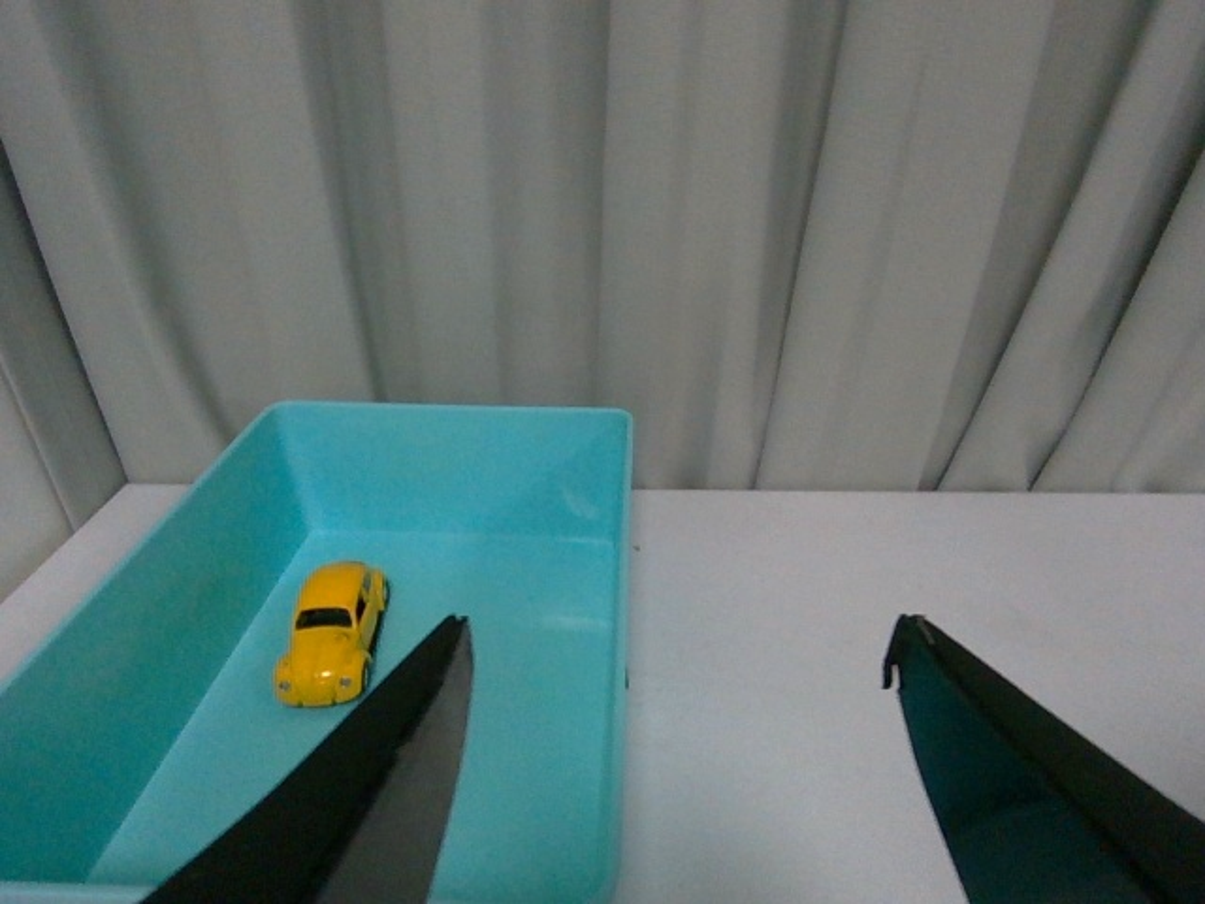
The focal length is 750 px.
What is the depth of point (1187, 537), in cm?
54.7
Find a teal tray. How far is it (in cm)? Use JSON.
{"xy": [567, 447], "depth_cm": 49.4}
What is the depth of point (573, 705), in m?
0.410
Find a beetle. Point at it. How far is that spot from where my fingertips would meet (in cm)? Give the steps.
Where the fingertips would meet: pixel (667, 621), depth: about 10.2 cm
Beetle: pixel (334, 635), depth: about 40.2 cm
Forward = object depth - fingertip depth = 40.2 - 10.2 = 30.0 cm
Right of the fingertips: about -15.2 cm
Down from the fingertips: about 7.1 cm
Total distance = sqrt(forward^2 + right^2 + down^2) = sqrt(30.0^2 + (-15.2)^2 + 7.1^2) = 34.4 cm
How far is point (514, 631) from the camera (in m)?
0.456
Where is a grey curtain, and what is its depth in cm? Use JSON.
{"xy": [754, 226], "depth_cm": 47.0}
